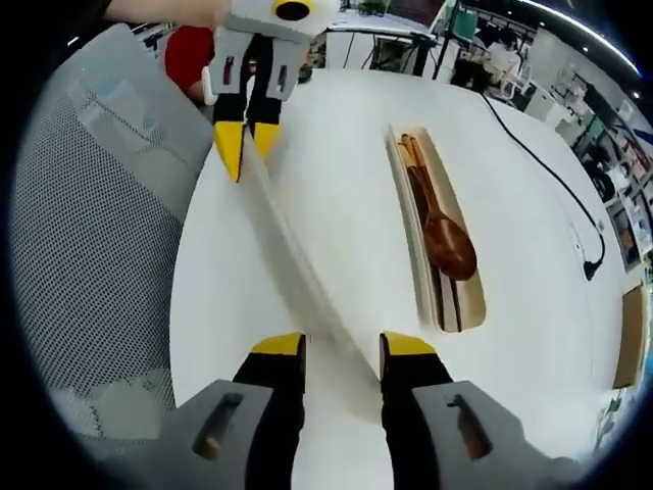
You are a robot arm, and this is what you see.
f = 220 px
### depth of the point at (184, 165)
I need it in cm.
~21.5 cm

### Which is farther from the spot the photo was taken from, the point at (318, 374) or the point at (290, 286)?
the point at (290, 286)

### Guess how far the point at (213, 217) is from the lens. I need it in cm.
~19.2 cm

### Would the point at (290, 168) be farther from the viewpoint than the point at (413, 205)?
yep

### what depth is the point at (416, 163) at
I need it in cm.
~21.8 cm

### Can you estimate how far the point at (290, 168) is from the point at (290, 286), in cm?
~12.9 cm

